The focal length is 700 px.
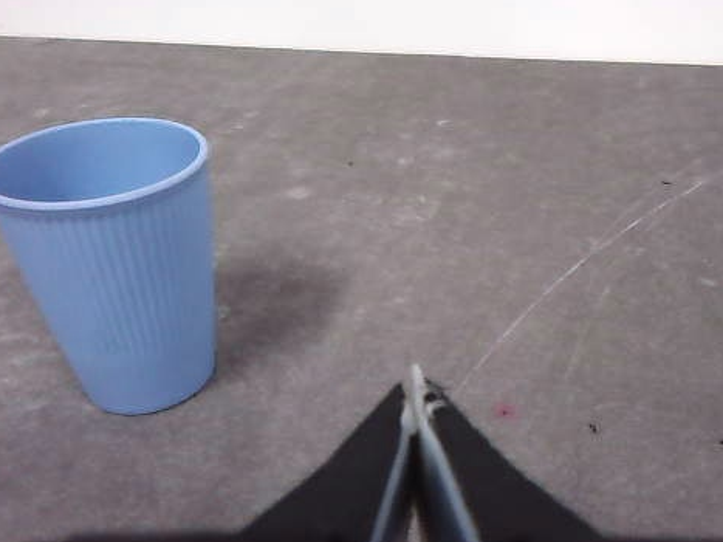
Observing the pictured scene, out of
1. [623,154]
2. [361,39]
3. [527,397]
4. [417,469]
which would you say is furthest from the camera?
[361,39]

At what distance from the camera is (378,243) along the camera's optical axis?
418 millimetres

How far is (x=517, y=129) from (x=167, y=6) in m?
0.423

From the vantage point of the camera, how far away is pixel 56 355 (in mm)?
343

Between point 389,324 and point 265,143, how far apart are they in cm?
25.1

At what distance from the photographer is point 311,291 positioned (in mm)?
379

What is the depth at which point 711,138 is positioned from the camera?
51.9 cm

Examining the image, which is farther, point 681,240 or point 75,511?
point 681,240

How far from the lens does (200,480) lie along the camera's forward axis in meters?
0.275

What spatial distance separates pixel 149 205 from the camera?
250mm

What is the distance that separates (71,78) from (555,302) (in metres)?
0.546

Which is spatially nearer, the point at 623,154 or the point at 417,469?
the point at 417,469

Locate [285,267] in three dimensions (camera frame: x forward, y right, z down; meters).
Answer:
(0.401, -0.043, -0.002)

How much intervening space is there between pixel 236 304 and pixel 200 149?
0.372 ft

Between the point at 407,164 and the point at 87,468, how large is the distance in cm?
30.5

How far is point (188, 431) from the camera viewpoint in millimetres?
297

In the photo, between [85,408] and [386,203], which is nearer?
[85,408]

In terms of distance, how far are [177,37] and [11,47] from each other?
0.594ft

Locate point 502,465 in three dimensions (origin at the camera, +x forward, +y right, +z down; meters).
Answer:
(0.096, 0.020, 0.027)

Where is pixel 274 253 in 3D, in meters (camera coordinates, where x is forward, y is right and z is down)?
(0.413, -0.050, -0.010)

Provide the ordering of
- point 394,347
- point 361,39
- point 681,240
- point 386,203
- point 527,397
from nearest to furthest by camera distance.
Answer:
point 527,397, point 394,347, point 681,240, point 386,203, point 361,39

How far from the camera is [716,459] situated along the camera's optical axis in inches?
10.47

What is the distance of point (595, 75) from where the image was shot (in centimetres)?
65.8
